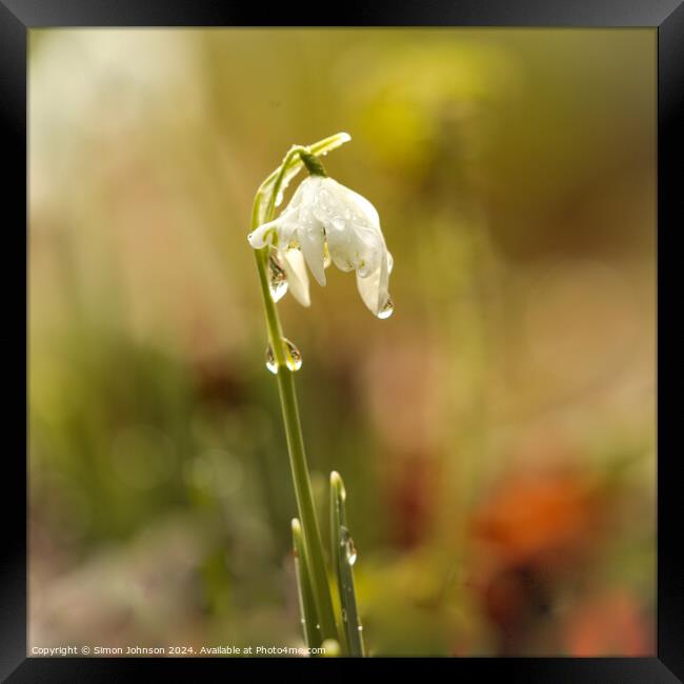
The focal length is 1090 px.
The real-world width of the drooping flower head at 330,238 is close to 1.0 inches.
From the viewpoint of this photo, the green stem at 298,444 is 8.0 inches away.
Measured along its longest side, the flower stalk at 281,268 is about 3.7 inches.
The distance from the camera to the flower stalk at 281,268 is 8.4 inches.
